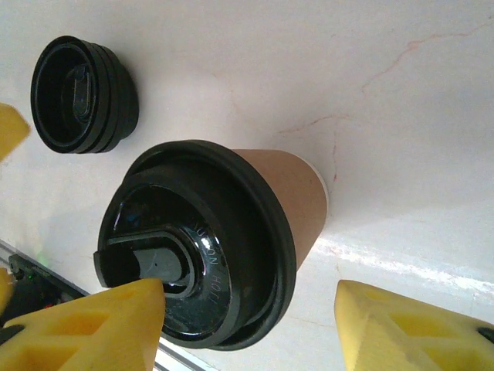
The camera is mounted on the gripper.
[request] Trimming the picture from its right side, which would disappear sooner: the black lid near x=194, y=220 or the brown cup near x=299, y=188?
[reply] the brown cup
[request] A mislabeled point sits on the black lid near x=194, y=220 although it was supposed to mark the brown cup near x=299, y=188. Is the mistake an offset to the left or right?
[reply] left
